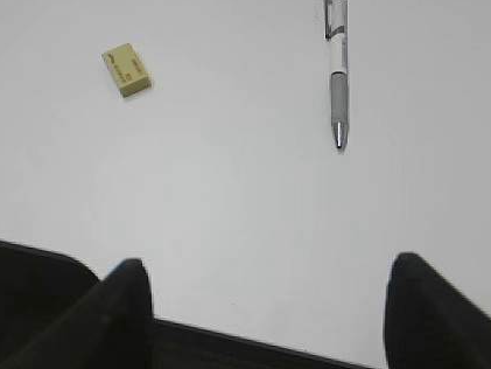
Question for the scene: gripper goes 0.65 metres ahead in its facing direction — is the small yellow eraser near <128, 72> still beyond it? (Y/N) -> N
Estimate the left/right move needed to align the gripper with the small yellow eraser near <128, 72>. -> left: 9.1 centimetres
